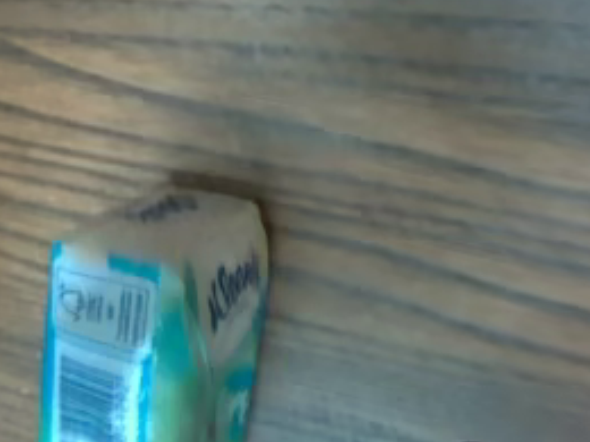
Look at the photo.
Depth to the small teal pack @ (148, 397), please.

Approx. 11.5 centimetres

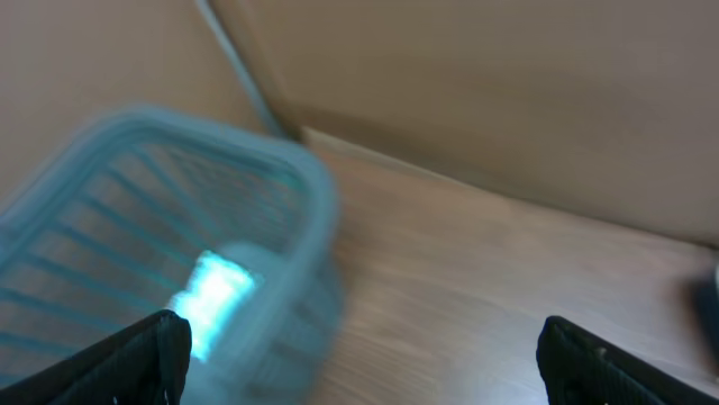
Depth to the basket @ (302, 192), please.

Approx. 35.5 centimetres

